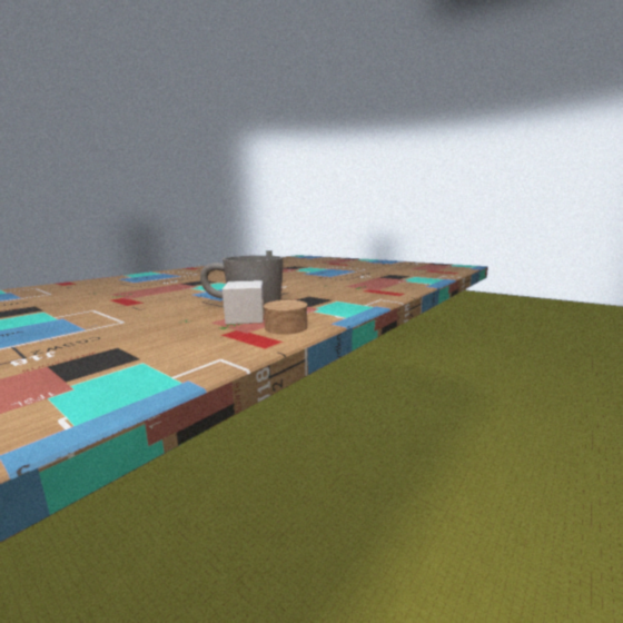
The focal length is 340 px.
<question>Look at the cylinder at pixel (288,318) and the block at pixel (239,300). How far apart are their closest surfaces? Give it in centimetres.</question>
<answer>1.0</answer>
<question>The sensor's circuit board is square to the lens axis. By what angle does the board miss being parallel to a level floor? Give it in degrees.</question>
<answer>75</answer>
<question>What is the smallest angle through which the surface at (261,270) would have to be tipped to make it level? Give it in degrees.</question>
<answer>87</answer>
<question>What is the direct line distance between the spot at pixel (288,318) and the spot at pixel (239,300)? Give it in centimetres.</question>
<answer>6.5</answer>
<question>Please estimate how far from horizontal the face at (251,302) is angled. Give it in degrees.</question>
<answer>90</answer>
